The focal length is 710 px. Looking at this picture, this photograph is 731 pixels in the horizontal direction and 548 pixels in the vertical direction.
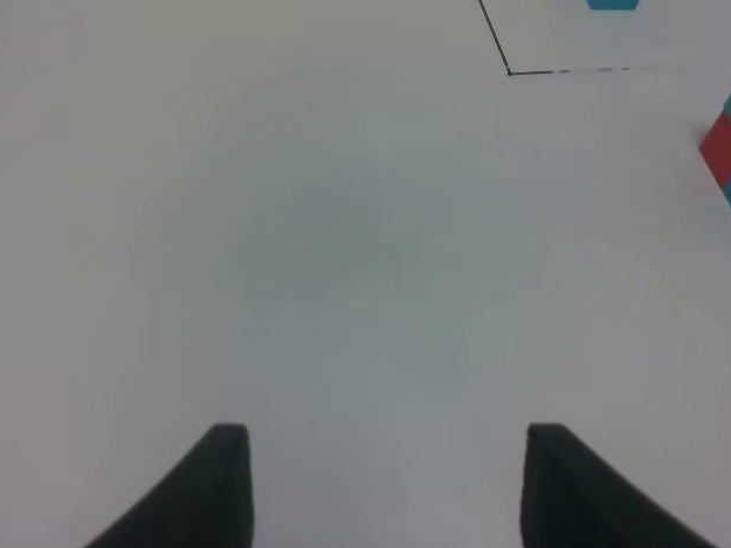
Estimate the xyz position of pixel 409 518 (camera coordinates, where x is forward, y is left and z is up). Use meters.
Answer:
(0.348, -0.022, -0.118)

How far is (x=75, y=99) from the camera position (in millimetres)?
492

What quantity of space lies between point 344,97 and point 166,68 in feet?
0.427

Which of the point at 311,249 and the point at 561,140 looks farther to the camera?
the point at 561,140

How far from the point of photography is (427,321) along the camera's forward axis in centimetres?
41.0

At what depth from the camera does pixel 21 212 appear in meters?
0.436

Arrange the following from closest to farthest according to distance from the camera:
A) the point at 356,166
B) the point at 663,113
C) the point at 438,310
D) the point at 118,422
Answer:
the point at 118,422
the point at 438,310
the point at 356,166
the point at 663,113

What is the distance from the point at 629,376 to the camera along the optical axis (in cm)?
40.0

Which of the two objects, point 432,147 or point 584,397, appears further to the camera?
point 432,147

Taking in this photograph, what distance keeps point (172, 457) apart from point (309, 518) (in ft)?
0.246

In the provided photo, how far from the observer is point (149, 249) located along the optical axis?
42.6 centimetres

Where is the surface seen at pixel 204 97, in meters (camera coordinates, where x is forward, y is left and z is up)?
(0.502, 0.113, 0.124)

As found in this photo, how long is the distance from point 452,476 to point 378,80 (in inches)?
11.69

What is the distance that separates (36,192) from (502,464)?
32.1 centimetres

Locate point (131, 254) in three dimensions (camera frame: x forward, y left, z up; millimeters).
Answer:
(424, 139, 12)

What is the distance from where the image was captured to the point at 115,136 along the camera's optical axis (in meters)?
0.476

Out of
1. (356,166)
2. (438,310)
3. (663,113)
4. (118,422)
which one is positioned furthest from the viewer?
(663,113)

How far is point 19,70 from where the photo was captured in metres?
0.505

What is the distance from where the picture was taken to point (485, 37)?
560 mm

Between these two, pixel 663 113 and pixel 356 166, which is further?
pixel 663 113

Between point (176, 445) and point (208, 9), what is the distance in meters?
0.352

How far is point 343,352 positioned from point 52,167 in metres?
0.226

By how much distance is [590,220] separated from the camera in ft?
1.516
